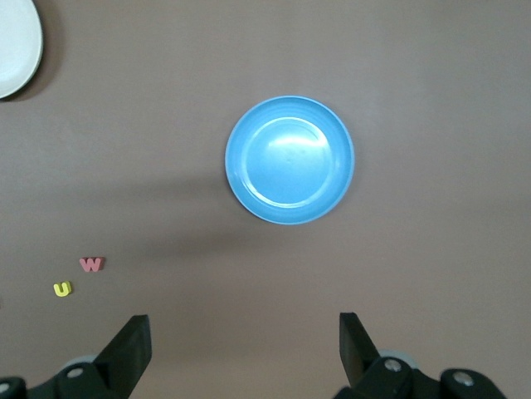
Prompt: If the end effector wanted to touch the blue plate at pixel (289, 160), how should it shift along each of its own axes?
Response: right by 5.0cm, up by 8.3cm and forward by 35.8cm

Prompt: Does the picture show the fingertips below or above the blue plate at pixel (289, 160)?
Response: below

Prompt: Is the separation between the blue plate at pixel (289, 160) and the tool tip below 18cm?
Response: no

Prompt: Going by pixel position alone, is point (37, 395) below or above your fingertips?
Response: below

